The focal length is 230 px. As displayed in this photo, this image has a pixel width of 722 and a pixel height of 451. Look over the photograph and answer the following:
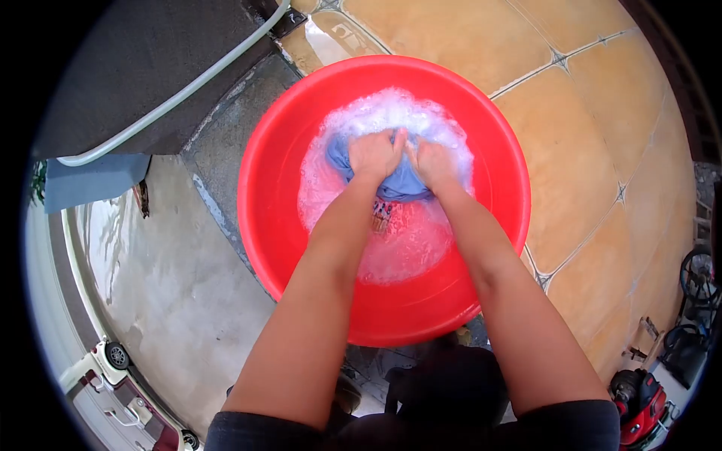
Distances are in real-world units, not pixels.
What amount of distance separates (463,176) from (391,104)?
0.21 metres

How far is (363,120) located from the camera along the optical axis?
400 millimetres

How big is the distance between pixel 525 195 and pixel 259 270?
0.47m

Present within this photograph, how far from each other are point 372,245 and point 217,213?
0.41 metres

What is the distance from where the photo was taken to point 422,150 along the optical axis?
15.99 inches

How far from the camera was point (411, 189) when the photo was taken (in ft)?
1.40

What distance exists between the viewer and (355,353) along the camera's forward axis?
56.4 centimetres

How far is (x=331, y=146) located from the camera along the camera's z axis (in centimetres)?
42.4

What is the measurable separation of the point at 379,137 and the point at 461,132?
16.0cm

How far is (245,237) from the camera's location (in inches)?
12.84

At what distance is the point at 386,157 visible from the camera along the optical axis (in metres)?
0.39

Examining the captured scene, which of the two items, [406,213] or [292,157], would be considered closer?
[292,157]

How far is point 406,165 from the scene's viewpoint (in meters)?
0.41

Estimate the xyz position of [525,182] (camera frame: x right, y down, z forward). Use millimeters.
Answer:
(253, -87, 329)

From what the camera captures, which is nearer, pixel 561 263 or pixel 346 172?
pixel 346 172

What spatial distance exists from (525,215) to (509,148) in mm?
119

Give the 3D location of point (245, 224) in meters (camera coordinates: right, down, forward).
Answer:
(-0.209, -0.015, 0.322)

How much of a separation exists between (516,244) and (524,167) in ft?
0.45

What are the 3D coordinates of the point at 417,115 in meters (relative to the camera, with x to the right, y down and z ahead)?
(0.075, -0.221, 0.386)

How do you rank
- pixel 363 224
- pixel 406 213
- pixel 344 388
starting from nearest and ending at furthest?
pixel 363 224 < pixel 406 213 < pixel 344 388

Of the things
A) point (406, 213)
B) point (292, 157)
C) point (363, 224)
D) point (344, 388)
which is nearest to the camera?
point (363, 224)

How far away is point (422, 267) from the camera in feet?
1.62
